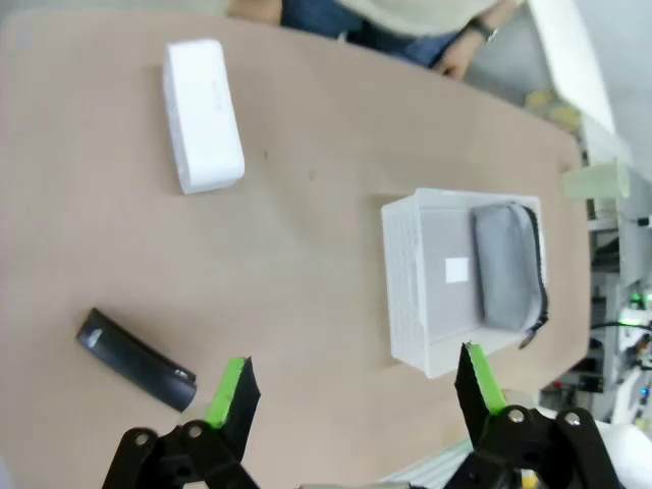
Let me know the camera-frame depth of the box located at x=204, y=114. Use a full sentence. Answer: In camera coordinates, the box located at x=204, y=114 has a depth of 27.4 cm.
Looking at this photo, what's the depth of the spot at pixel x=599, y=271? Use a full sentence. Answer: The spot at pixel x=599, y=271 has a depth from the camera of 153.3 cm.
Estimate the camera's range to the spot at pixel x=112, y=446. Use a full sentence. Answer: In camera coordinates, the spot at pixel x=112, y=446 has a depth of 28.7 cm.
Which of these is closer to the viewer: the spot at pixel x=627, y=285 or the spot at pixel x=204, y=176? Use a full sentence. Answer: Between the spot at pixel x=627, y=285 and the spot at pixel x=204, y=176, the one more in the foreground is the spot at pixel x=204, y=176.
